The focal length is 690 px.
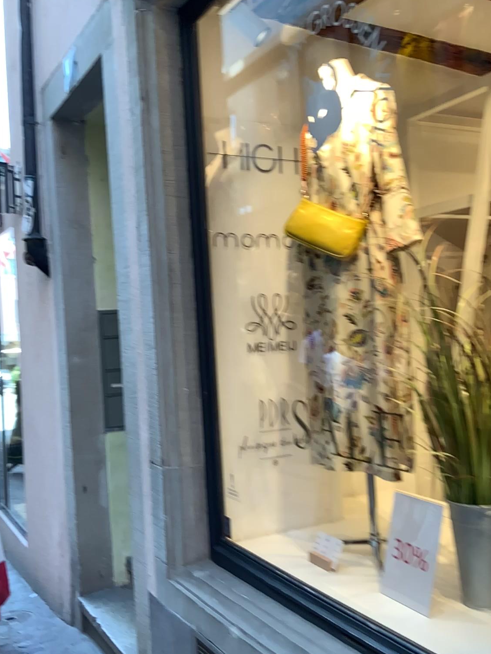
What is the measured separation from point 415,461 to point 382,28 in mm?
1983

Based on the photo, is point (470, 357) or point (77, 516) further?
point (77, 516)

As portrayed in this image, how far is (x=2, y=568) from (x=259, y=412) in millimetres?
1841

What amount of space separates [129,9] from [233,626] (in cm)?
218

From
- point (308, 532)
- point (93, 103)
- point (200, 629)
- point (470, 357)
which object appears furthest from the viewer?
point (93, 103)

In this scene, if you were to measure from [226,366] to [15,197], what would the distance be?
256 centimetres

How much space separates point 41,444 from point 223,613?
227 cm

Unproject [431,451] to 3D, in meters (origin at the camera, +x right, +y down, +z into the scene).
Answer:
(0.59, 0.40, 2.23)

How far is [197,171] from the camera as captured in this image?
258 cm

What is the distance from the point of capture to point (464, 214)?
3.53 metres

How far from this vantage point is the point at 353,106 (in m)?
2.28

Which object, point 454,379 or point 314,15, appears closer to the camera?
point 454,379

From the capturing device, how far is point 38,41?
3.86m

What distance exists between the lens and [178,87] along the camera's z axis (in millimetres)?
2509

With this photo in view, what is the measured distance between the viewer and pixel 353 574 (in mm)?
2210

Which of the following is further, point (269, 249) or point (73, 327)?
point (73, 327)

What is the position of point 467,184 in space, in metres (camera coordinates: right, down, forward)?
(1.14, -0.73, 3.58)

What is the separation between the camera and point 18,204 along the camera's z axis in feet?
14.7

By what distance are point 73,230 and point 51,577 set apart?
209cm

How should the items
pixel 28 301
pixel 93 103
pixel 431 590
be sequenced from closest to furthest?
pixel 431 590 → pixel 93 103 → pixel 28 301

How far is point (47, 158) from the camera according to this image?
146 inches

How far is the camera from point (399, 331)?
7.31 ft

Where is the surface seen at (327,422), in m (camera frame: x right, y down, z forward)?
(0.29, 0.34, 2.47)
